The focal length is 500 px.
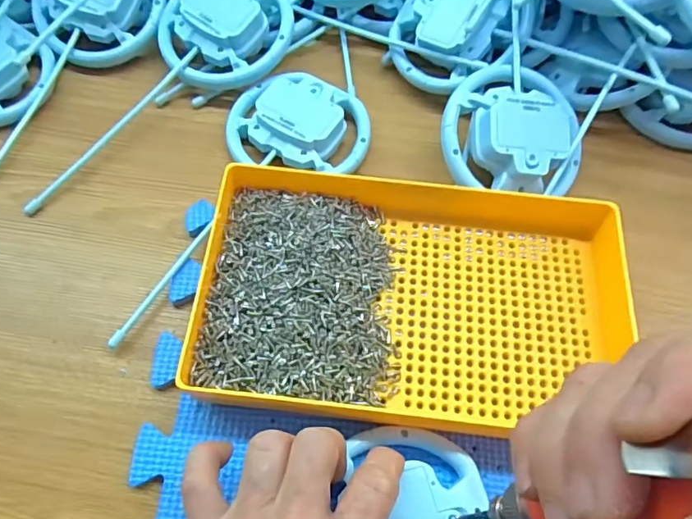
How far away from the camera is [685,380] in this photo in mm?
109

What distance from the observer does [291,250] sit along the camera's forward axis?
0.304m

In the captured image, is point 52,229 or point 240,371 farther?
point 52,229

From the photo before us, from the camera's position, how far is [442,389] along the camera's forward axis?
0.940 ft

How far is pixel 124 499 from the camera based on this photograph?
0.854 feet

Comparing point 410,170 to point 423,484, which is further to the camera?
point 410,170

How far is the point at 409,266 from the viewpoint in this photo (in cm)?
32.4

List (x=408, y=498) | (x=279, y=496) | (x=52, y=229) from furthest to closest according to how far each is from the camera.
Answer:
1. (x=52, y=229)
2. (x=408, y=498)
3. (x=279, y=496)

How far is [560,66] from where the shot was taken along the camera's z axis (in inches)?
16.39

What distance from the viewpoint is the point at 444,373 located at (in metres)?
0.291

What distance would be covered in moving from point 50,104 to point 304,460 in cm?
35.3

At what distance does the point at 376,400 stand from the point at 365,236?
10.4 centimetres

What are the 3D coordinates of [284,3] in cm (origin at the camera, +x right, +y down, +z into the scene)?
(-4.9, -19.6, 40.6)

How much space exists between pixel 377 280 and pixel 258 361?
0.300ft

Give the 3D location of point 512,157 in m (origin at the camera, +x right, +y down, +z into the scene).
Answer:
(0.109, -0.066, 0.349)

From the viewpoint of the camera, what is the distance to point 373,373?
281 mm

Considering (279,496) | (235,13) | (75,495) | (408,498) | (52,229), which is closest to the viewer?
(279,496)

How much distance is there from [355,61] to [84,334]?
0.989 ft

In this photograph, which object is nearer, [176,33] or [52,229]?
[52,229]

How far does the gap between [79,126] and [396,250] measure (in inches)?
10.94

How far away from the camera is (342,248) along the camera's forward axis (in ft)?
1.014

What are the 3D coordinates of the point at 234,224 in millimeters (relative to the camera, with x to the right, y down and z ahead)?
(-71, -21, 316)

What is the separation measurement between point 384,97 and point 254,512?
1.082 ft
